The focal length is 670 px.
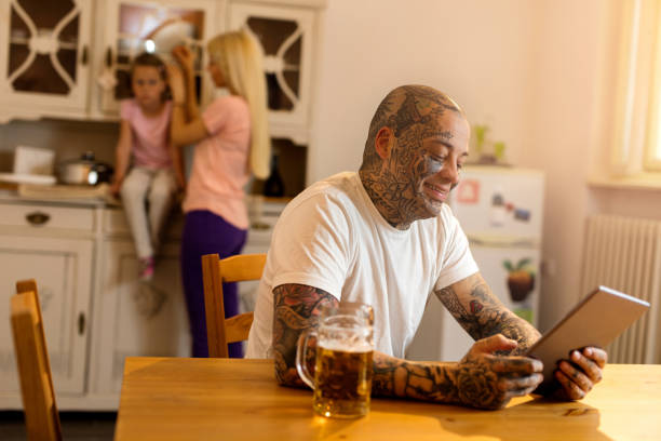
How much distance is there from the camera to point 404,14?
139 inches

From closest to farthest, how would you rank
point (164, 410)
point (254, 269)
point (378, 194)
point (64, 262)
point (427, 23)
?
point (164, 410) < point (378, 194) < point (254, 269) < point (64, 262) < point (427, 23)

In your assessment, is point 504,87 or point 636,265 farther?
point 504,87

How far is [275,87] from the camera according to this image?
9.80 ft

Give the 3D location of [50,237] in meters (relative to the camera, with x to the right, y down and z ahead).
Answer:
(-1.14, 0.07, 2.71)

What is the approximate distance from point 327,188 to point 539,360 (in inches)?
19.4

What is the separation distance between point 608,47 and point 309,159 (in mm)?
1491

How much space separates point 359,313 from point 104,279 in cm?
214

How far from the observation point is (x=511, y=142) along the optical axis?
374 centimetres

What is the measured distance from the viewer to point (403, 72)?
11.7 ft

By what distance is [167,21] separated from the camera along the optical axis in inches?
114

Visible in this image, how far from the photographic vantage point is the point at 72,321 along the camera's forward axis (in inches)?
109

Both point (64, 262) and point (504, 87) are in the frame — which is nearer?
point (64, 262)

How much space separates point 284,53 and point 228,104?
1.63 feet

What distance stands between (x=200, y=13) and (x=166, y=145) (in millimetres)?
594

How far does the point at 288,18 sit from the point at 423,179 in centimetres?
192

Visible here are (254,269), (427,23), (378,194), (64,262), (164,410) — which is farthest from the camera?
(427,23)

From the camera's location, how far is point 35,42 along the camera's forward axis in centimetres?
282

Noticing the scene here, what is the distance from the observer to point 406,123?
1254mm

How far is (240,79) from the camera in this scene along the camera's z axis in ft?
8.81

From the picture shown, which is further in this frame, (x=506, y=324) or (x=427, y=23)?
(x=427, y=23)

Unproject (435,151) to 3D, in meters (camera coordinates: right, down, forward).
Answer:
(0.20, -0.13, 1.24)

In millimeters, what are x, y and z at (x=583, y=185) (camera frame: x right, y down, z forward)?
(1203, -167, 3162)
